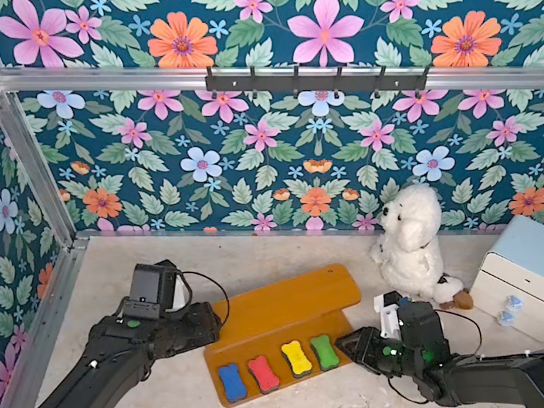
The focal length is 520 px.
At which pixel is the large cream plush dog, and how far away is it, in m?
(409, 247), 0.990 m
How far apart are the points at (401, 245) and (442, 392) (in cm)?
32.9
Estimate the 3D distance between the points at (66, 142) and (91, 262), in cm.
27.3
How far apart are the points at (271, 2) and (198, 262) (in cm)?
56.2
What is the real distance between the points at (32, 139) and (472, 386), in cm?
95.8
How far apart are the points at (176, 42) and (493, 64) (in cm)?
57.5
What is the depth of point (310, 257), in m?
1.193
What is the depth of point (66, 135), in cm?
106.5
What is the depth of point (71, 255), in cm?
122.3
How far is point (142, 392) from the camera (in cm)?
96.9
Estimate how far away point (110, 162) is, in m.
1.117
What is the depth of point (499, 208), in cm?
121.9
